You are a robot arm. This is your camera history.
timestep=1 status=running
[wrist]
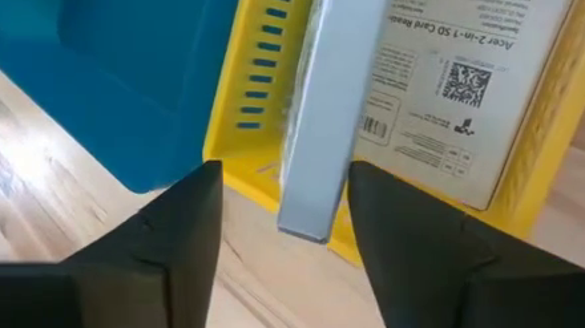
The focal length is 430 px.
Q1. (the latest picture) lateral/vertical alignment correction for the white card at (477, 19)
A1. The move is 62 mm to the right and 33 mm up.

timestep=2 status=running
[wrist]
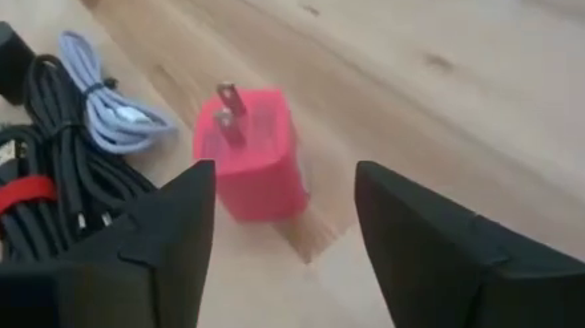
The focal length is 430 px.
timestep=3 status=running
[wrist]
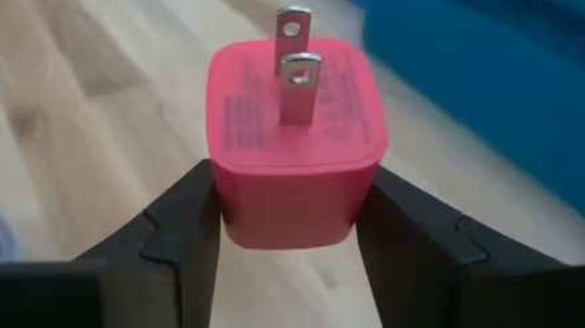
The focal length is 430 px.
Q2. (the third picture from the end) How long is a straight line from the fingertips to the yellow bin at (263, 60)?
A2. Close to 77 mm.

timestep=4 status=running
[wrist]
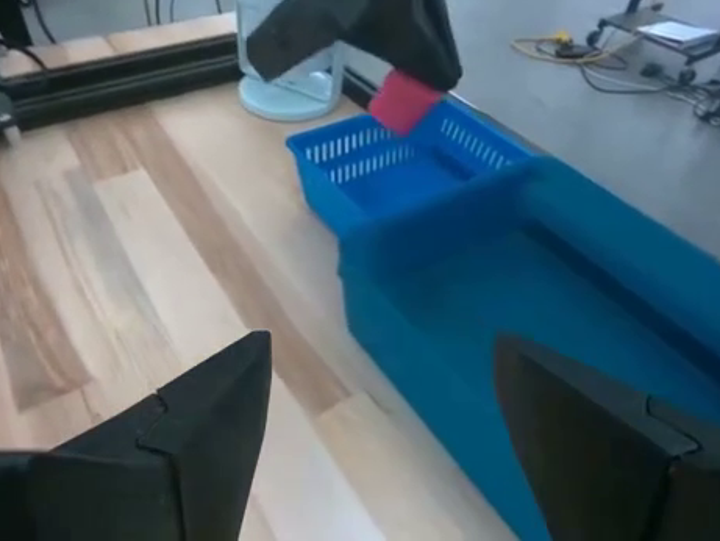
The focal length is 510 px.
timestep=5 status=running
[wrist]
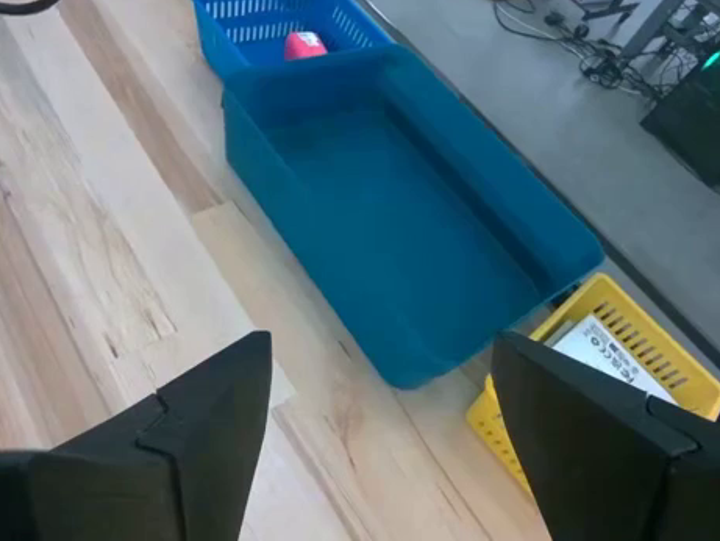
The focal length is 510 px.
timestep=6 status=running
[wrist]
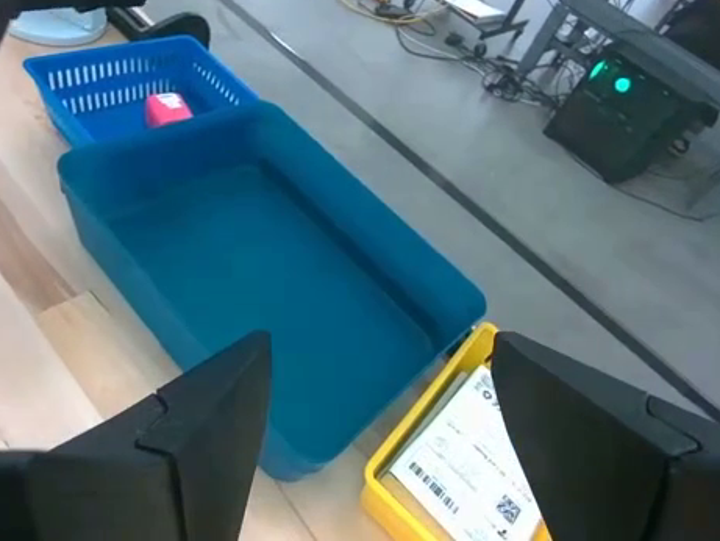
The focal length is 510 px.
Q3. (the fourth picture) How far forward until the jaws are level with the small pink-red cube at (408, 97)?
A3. 217 mm.

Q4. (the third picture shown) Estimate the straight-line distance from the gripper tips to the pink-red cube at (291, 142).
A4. That's about 31 mm.

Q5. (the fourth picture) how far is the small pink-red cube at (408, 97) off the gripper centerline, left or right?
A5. It's 32 mm to the right.

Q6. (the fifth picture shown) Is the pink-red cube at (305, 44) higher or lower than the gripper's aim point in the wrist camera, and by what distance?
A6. Estimate: 78 mm up.

